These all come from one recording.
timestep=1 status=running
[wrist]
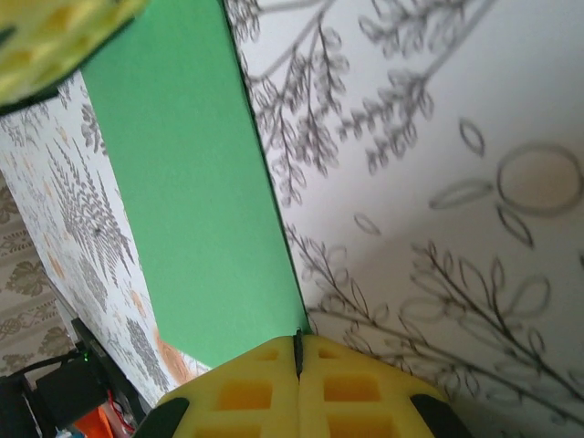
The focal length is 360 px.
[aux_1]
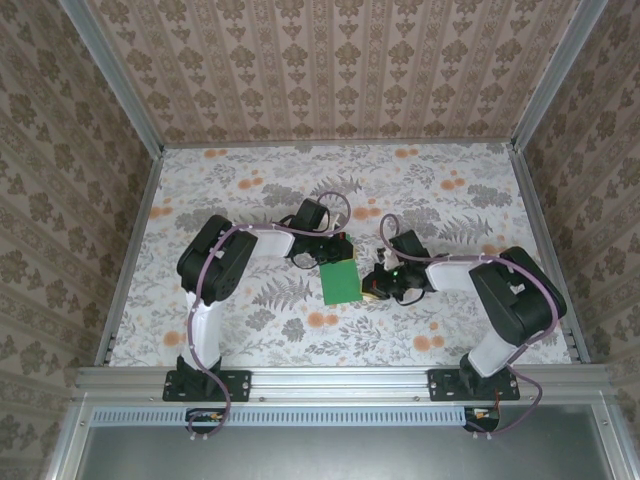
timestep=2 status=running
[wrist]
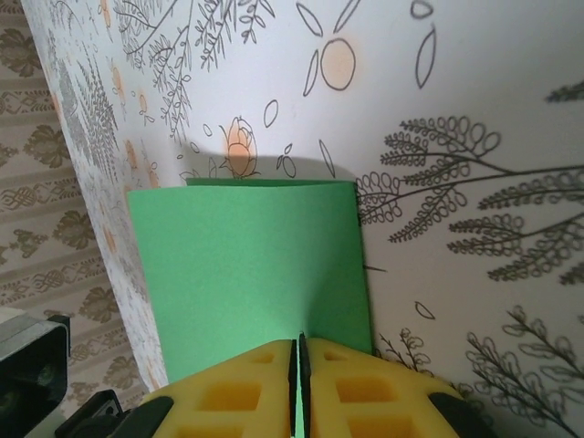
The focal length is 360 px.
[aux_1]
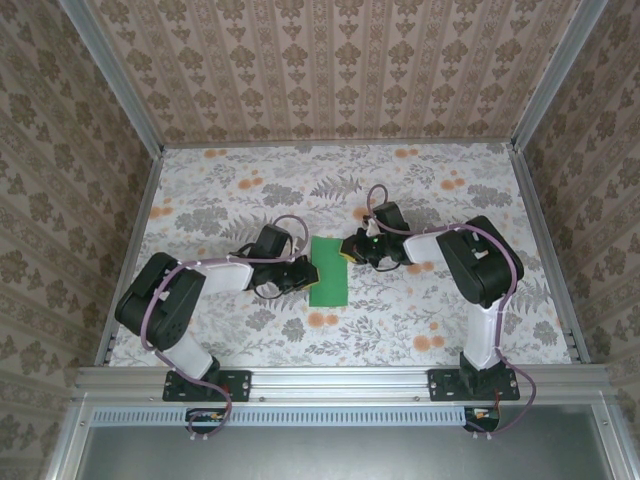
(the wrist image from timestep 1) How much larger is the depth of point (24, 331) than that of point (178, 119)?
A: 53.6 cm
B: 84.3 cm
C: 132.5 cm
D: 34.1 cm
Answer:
A
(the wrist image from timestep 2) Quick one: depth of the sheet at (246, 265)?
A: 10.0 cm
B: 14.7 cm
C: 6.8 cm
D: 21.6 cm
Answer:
A
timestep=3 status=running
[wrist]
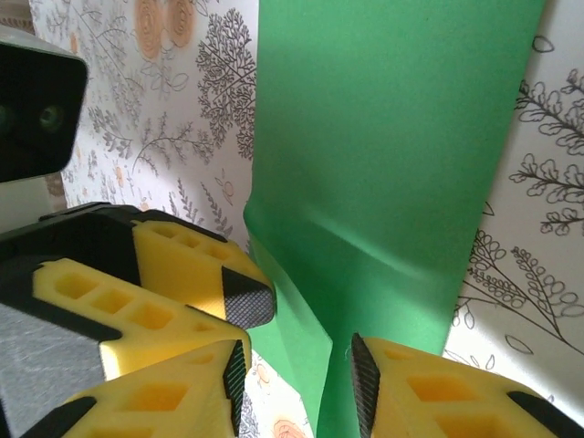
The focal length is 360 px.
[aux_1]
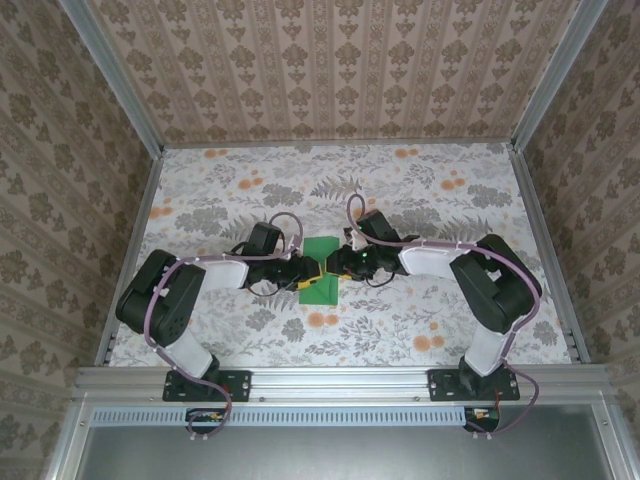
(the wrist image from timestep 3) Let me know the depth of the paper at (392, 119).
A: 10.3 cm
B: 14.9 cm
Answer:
A
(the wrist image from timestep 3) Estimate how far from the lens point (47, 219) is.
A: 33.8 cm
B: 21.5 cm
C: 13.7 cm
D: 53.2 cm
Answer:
C
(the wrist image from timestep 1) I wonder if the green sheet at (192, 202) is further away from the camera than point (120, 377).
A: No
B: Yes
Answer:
A
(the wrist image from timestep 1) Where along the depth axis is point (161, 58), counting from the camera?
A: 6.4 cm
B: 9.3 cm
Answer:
B
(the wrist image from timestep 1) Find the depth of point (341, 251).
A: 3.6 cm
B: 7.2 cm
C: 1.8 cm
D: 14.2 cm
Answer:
B
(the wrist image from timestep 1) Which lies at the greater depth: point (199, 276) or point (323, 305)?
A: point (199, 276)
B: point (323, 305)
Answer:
A
